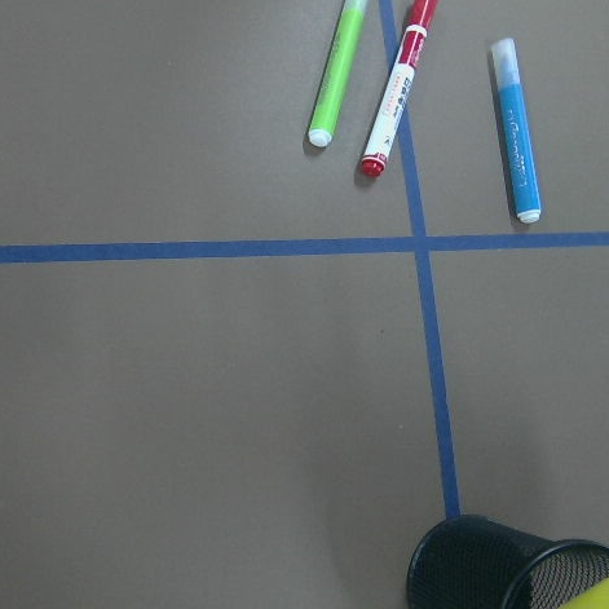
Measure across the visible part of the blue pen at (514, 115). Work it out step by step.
Real size ≈ 13.6 cm
Edges: (503, 38), (530, 223)
Size in pixels = √((530 - 503)² + (223 - 38)²) = 187 px
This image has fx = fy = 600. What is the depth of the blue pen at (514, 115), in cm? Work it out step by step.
Distance = focal length · real size / size in pixels = 600 · 13.6 / 187 = 43.6 cm
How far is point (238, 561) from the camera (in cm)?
34.0
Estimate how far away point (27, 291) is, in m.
0.342
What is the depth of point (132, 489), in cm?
33.5
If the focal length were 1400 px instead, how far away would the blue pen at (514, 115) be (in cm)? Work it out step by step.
Distance = focal length · real size / size in pixels = 1400 · 13.6 / 187 = 101.8 cm
